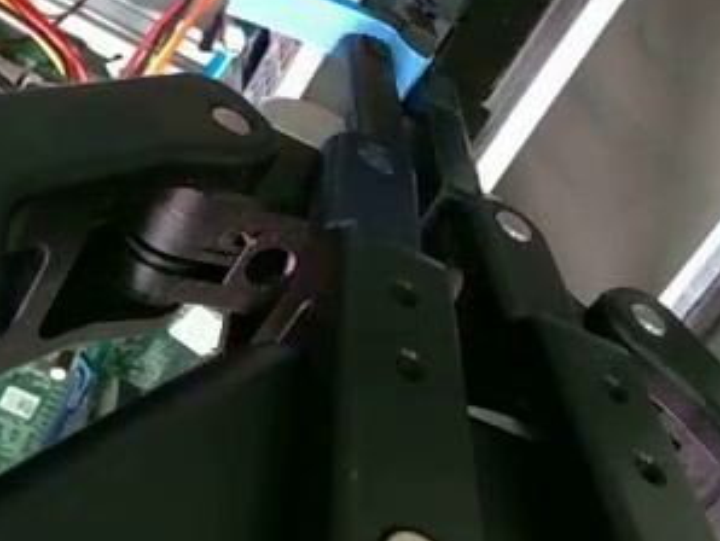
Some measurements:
15 centimetres — is the surface at x=663, y=525 closer than that to the camera? Reply YES or NO.

YES

19 centimetres — is the surface at x=170, y=409 closer than that to the camera? Reply YES or NO.

YES

6 centimetres — is the surface at x=252, y=291 closer than that to the camera? Reply YES or NO.

NO

31 centimetres — is the surface at x=443, y=47 closer than that to the camera? Reply YES or NO.

YES

20 centimetres — is the surface at x=634, y=237 closer than that to the camera? Reply YES or NO.

NO

13 centimetres — is the surface at x=513, y=85 closer than that to the camera? Reply YES or NO.

NO

What's the depth to the surface at x=245, y=382, in cm?

8.6 centimetres from the camera.

